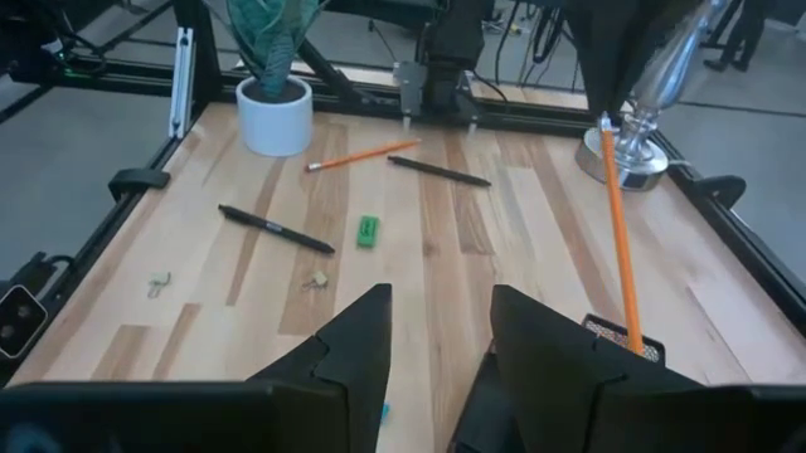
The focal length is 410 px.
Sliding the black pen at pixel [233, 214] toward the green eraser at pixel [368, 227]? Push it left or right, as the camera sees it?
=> right
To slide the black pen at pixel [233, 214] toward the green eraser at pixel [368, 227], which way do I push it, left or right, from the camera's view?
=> right
